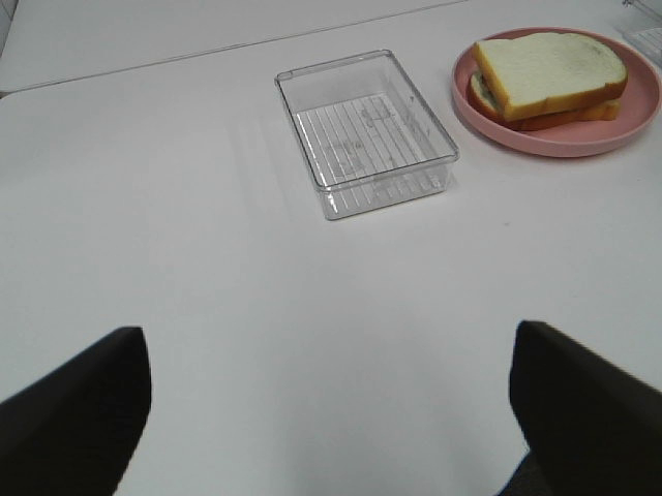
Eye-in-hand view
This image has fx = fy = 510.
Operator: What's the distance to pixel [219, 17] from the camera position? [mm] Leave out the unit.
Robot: 744
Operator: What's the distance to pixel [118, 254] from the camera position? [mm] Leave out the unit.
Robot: 465
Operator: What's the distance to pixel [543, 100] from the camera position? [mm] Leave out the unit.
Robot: 493
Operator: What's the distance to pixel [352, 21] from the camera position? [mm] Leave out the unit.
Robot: 713
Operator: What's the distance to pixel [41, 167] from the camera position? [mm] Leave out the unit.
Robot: 550
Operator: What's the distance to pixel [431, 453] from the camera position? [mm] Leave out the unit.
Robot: 336
